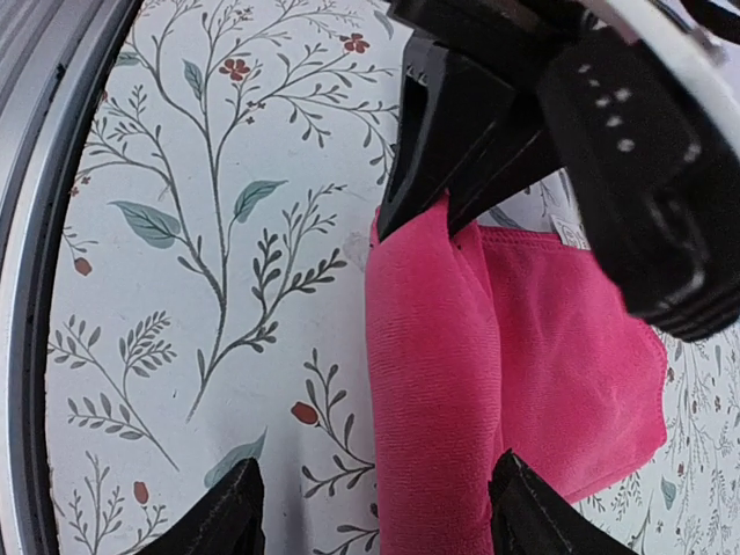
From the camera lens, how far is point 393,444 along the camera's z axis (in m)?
0.115

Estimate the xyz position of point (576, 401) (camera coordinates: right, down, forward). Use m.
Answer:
(0.099, 0.060, 0.166)

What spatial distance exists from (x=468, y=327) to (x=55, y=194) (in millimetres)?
172

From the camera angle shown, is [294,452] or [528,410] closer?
[294,452]

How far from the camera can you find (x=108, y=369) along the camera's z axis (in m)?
0.120

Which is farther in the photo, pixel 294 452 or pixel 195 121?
pixel 195 121

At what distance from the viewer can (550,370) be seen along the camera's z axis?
16.8cm

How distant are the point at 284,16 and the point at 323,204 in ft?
0.430

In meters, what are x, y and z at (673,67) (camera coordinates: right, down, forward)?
(0.040, -0.027, 0.036)

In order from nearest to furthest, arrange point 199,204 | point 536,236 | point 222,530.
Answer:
point 222,530
point 199,204
point 536,236

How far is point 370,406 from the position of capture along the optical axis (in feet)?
0.497

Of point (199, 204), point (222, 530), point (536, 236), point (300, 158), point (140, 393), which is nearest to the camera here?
point (222, 530)

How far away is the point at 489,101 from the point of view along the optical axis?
0.096 metres

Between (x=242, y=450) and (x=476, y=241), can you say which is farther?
(x=476, y=241)

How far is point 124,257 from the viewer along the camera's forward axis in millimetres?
133

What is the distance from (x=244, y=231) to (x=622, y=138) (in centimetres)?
13.9

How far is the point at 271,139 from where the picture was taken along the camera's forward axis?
0.170m

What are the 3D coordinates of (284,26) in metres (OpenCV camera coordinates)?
(-0.050, -0.146, 0.195)

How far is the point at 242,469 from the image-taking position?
3.29 inches

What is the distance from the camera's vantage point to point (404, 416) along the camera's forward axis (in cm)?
11.5

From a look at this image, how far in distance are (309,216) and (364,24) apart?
0.483ft

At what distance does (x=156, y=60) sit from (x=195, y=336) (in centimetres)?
14.2
